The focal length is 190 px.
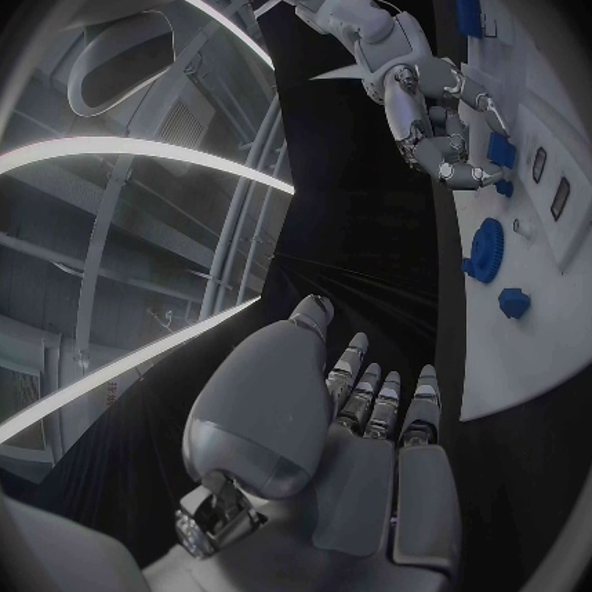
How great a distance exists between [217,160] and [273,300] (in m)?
1.200

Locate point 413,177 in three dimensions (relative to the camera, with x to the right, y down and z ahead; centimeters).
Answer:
(84.3, -69.8, 111.5)

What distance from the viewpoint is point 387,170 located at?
1.182 metres

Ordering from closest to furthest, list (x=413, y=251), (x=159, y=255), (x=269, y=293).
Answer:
1. (x=413, y=251)
2. (x=269, y=293)
3. (x=159, y=255)

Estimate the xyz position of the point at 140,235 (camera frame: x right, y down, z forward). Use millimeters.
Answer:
(-1714, -562, 1625)

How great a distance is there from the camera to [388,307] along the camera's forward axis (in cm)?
104.6

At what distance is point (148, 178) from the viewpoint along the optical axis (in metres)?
1.603

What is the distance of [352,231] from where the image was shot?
54.50 inches

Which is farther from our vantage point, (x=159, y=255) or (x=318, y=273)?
(x=159, y=255)

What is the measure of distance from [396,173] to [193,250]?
2.274m

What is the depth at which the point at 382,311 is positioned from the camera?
1.037m

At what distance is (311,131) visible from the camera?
4.223ft

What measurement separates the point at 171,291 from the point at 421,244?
2.607 meters

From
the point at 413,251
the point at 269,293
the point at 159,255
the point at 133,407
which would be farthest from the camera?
the point at 159,255

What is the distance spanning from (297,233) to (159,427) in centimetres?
146.4

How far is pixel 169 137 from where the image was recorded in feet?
5.386

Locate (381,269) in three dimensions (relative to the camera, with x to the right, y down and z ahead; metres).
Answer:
(0.583, -0.148, 1.206)

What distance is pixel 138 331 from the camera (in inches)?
72.76

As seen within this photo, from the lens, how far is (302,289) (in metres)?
1.292

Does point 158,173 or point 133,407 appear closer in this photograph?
point 133,407

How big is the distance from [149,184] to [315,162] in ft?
5.991

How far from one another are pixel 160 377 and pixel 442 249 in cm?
123.9
